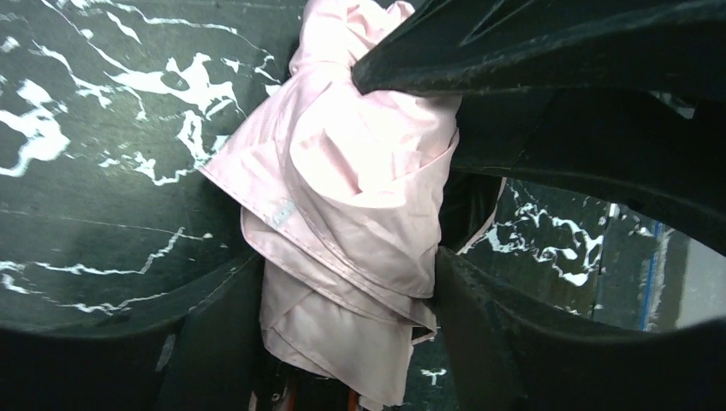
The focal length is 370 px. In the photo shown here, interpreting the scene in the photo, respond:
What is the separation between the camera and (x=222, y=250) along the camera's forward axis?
0.144 metres

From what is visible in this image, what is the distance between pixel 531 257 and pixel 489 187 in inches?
3.31

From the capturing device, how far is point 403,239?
109 millimetres

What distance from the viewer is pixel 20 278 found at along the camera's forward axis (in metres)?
0.116

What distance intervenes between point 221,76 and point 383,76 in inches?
2.72

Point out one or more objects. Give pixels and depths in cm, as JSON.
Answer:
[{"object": "umbrella", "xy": [351, 171], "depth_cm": 10.2}]

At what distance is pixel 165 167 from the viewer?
0.440 feet

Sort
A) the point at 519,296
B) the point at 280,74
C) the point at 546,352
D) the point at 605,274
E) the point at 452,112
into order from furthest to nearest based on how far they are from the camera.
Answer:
the point at 605,274
the point at 280,74
the point at 452,112
the point at 519,296
the point at 546,352

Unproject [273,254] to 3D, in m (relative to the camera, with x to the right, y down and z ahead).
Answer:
(-0.025, 0.013, 0.109)

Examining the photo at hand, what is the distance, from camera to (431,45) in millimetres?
106

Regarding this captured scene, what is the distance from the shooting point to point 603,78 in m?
0.077

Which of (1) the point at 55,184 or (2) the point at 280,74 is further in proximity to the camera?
(2) the point at 280,74

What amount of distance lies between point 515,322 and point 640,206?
0.217ft

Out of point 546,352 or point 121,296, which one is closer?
point 546,352

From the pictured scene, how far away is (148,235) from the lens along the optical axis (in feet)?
0.433

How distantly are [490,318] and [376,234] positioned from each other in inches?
1.46

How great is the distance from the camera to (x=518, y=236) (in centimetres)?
22.1

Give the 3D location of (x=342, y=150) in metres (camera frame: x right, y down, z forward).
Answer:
(-0.004, -0.016, 0.101)
